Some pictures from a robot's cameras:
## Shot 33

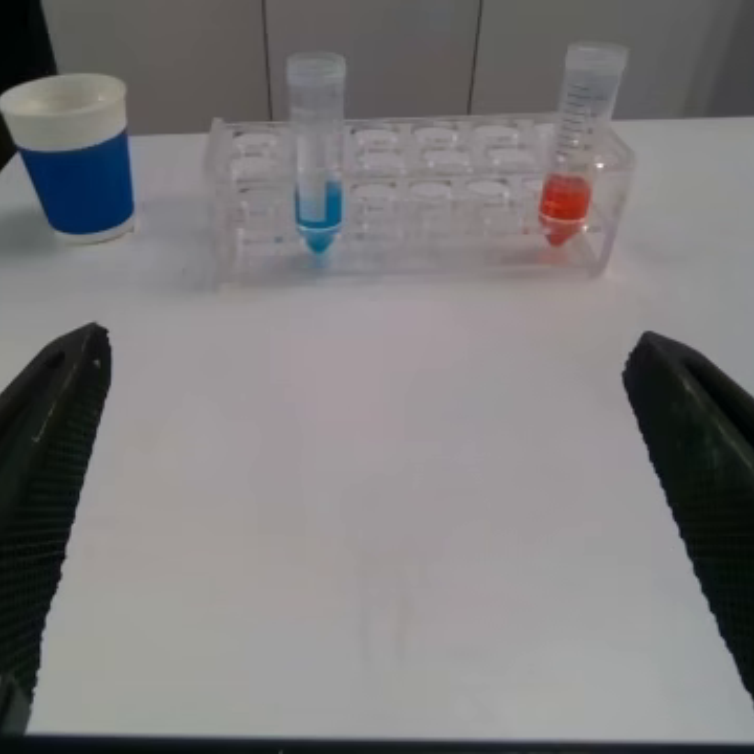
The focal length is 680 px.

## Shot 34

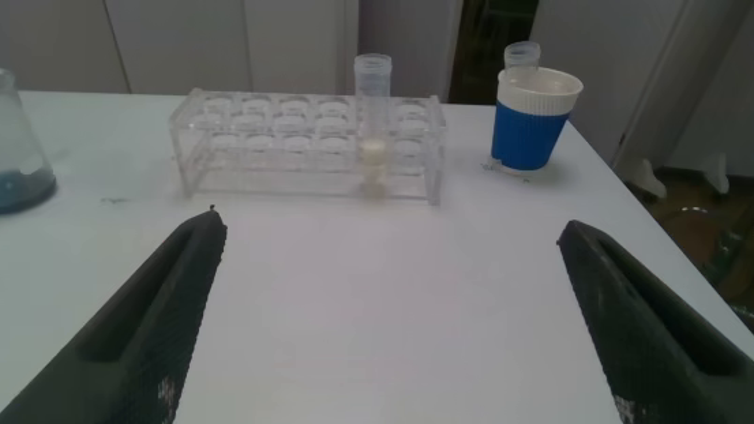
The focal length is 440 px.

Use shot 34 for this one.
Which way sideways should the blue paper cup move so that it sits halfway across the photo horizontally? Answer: left
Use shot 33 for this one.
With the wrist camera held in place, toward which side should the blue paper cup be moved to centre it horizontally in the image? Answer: right
